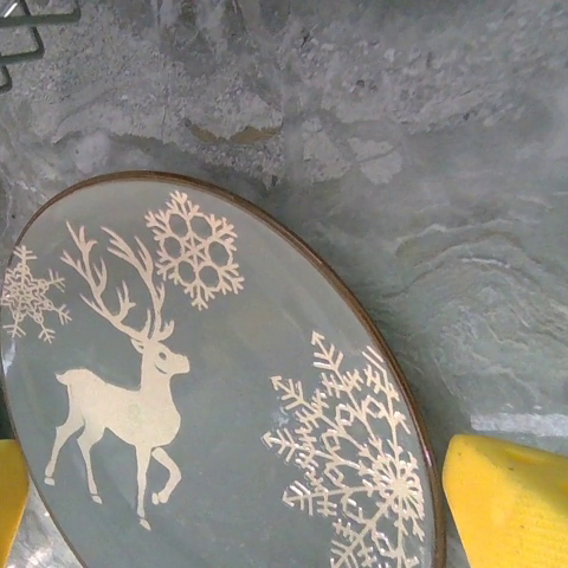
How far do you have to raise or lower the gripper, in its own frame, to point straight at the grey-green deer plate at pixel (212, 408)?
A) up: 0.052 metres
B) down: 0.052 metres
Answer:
B
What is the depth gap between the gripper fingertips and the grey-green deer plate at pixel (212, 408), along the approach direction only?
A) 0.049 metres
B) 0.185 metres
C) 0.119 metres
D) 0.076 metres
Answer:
D
